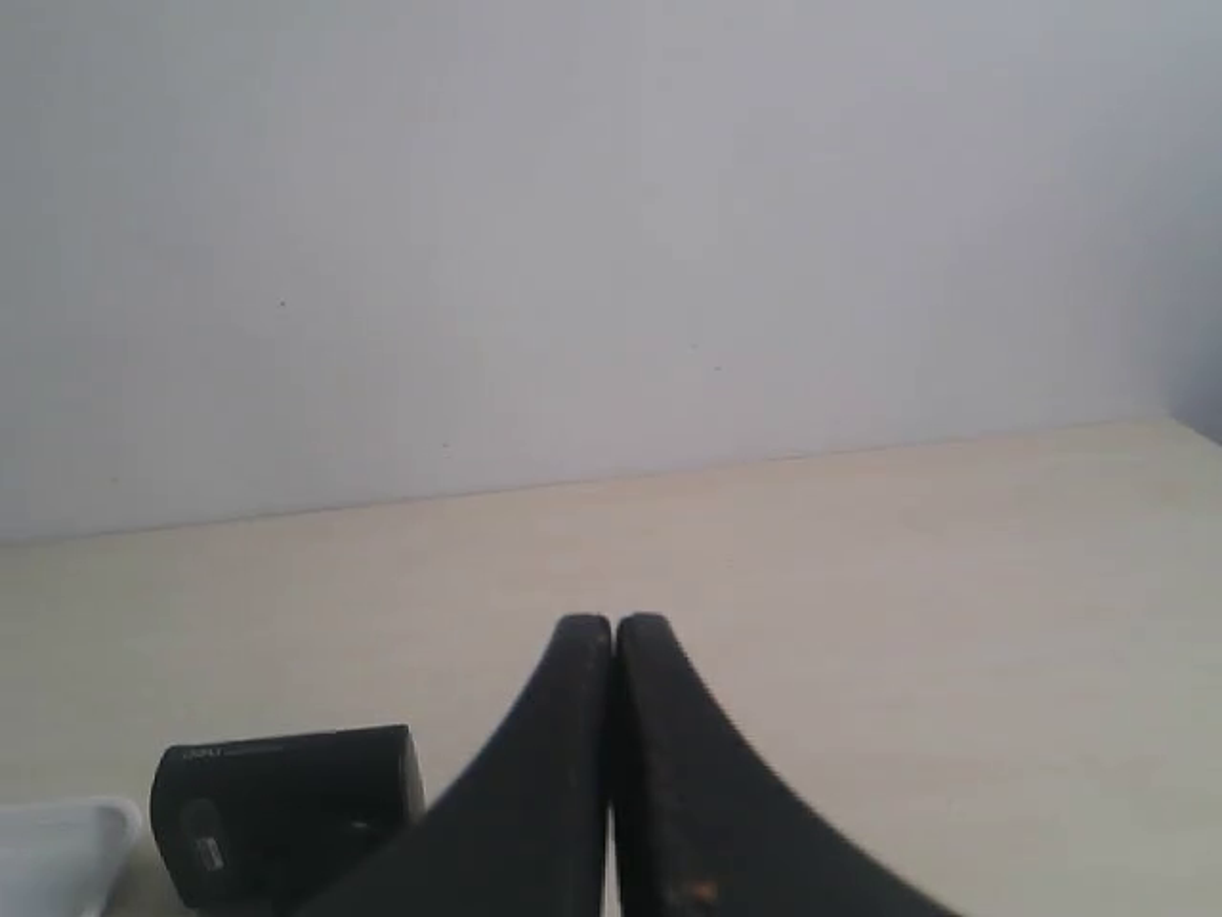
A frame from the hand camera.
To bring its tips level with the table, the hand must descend 22.4 centimeters.
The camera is 29.9 centimeters above the table.
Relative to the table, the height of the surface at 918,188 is 19.2 centimeters.
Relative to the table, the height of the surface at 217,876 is 2.7 centimeters.
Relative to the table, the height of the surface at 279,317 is 15.2 centimeters.
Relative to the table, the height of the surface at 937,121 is 23.4 centimeters.
